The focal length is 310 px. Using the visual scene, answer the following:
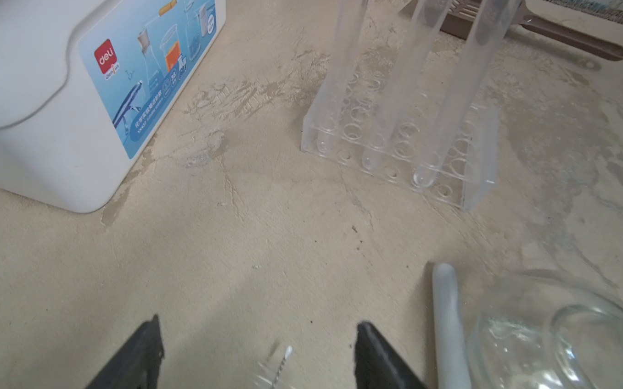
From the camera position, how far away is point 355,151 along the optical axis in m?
0.27

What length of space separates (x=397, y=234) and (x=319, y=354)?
0.10m

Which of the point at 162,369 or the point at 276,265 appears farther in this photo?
the point at 276,265

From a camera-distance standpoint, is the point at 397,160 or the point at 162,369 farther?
the point at 397,160

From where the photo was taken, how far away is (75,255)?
0.653ft

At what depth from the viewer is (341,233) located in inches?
9.21

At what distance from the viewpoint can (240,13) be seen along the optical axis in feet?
1.22

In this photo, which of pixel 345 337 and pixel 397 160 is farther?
pixel 397 160

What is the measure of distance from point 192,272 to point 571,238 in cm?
26.4

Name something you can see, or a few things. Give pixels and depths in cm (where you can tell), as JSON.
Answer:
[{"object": "beige tabletop", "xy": [216, 255], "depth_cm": 21.3}, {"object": "clear plastic rack", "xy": [473, 188]}, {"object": "small clear glass flask", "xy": [578, 364]}]

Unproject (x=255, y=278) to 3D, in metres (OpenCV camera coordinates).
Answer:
(-0.040, 0.052, 0.210)

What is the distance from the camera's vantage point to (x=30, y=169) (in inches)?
6.11

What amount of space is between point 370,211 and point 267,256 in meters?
0.08

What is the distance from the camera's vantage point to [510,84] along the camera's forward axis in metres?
0.34

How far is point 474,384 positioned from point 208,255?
0.16 m

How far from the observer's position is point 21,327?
0.570ft

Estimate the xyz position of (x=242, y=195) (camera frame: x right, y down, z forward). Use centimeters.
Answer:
(-5.6, 0.0, 24.0)

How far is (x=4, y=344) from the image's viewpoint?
16.8cm
